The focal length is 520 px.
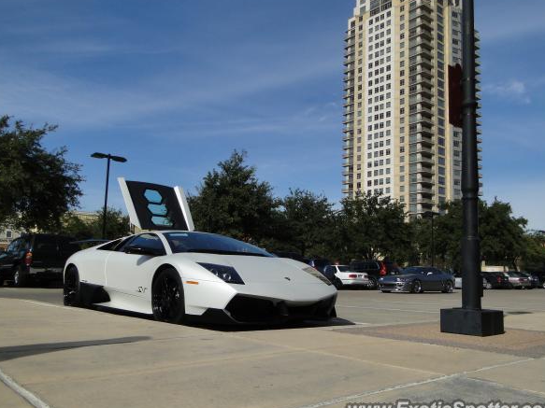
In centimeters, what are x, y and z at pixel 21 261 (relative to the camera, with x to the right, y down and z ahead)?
(-815, 188, 1698)

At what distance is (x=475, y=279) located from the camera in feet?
21.9

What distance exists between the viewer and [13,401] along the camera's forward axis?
3148 mm

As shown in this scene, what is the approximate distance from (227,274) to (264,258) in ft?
3.87

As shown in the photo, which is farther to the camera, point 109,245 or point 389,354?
point 109,245

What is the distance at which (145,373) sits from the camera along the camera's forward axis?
12.8 ft

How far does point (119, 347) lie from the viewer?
4.91m

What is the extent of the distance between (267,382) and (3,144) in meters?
25.3

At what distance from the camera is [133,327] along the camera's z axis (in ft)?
20.5

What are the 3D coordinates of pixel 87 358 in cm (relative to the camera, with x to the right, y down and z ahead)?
(-156, 130, 442)

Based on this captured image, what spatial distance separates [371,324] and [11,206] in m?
22.2

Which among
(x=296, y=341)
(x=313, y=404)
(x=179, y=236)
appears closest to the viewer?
(x=313, y=404)

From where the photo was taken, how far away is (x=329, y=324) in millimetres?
7368

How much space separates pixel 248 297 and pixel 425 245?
160 feet

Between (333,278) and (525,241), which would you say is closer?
(333,278)

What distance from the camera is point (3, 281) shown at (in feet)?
59.4

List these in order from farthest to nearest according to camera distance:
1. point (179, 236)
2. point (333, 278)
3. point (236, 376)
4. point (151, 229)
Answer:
point (333, 278), point (151, 229), point (179, 236), point (236, 376)

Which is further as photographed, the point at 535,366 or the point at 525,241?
the point at 525,241

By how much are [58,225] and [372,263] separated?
693 inches

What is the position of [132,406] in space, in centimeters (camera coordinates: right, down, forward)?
(-83, 121, 311)

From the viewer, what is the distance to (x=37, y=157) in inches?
1035

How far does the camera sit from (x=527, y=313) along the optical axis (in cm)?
1103

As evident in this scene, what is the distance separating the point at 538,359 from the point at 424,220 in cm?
5498
